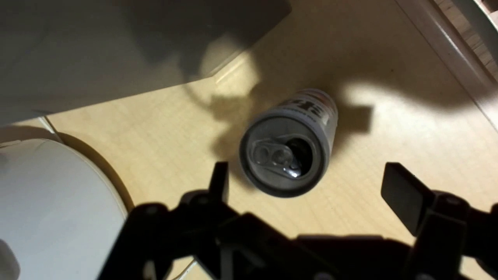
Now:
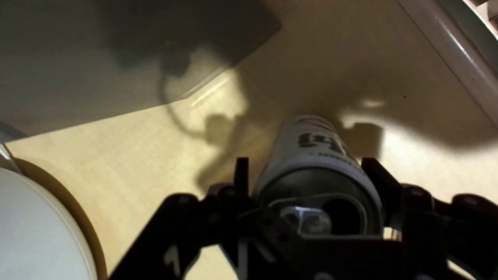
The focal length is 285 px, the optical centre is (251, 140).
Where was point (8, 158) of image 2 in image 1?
[53, 132]
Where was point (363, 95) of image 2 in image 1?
[358, 69]
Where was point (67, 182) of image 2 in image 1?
[104, 152]
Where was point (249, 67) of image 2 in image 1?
[260, 47]
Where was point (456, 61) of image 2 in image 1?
[436, 39]
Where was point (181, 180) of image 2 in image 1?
[202, 148]
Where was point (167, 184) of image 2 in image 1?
[191, 151]
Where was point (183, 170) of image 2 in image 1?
[203, 138]
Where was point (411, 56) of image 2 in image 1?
[397, 35]
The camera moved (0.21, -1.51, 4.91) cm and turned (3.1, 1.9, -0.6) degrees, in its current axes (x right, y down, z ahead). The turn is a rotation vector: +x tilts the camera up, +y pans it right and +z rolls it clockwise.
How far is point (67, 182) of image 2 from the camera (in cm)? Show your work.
Match in image 1: (104, 152)
Lens distortion: small
With the camera's turn undone = (104, 152) rotated by (-3.1, -1.9, 0.6) degrees = (91, 166)
Parallax in x = 91 - 67 = 24 px
Pixels from centre = 91 - 251 = -160 px
Depth = (focal length * move right - pixels from centre * move ahead) / parallax = (285 * 0.21 - (-160) * 4.91) / 24 = (59.85 - (-785.6)) / 24 = 845.45 / 24 = 35.2 cm
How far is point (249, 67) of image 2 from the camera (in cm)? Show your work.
Match in image 1: (260, 47)
Lens distortion: small
With the camera's turn undone = (260, 47) rotated by (-3.1, -1.9, 0.6) degrees = (251, 64)
Parallax in y = 64 - 67 = -3 px, too small to triangulate
Estimated depth ~ 26.0 cm
